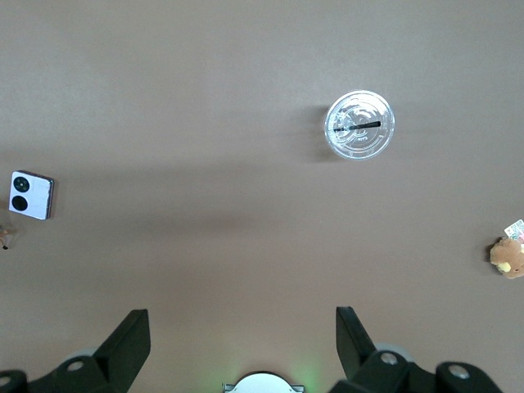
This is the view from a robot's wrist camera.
Ignore everything else; how wide is the phone at (31, 195) in centimetres?
8.1cm
Give me the depth of the phone at (31, 195). [centimetres]
62.2cm
